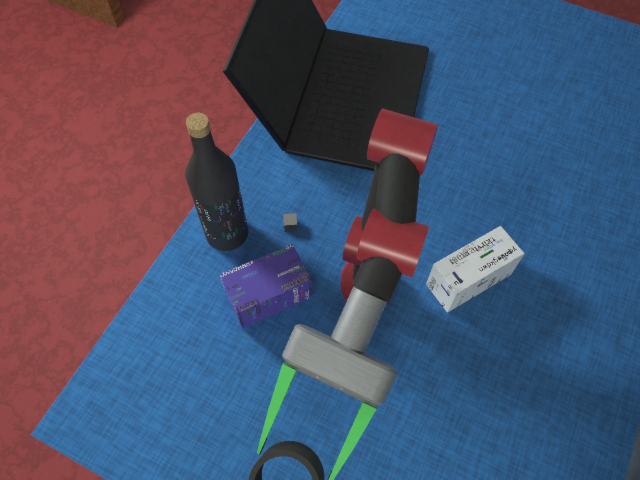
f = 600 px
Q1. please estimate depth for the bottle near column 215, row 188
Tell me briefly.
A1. Around 88.7 cm.

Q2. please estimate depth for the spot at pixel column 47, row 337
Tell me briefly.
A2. Around 186.5 cm.

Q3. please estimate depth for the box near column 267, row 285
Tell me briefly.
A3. Around 94.8 cm.

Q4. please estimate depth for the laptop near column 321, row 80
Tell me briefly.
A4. Around 122.9 cm.

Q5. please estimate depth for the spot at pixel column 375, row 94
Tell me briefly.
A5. Around 121.1 cm.

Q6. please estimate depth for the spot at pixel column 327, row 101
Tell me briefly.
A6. Around 120.1 cm.

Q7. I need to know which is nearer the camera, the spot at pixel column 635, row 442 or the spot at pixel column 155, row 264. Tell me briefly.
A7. The spot at pixel column 635, row 442, it seems.

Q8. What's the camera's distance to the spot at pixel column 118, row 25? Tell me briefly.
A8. 251.0 cm from the camera.

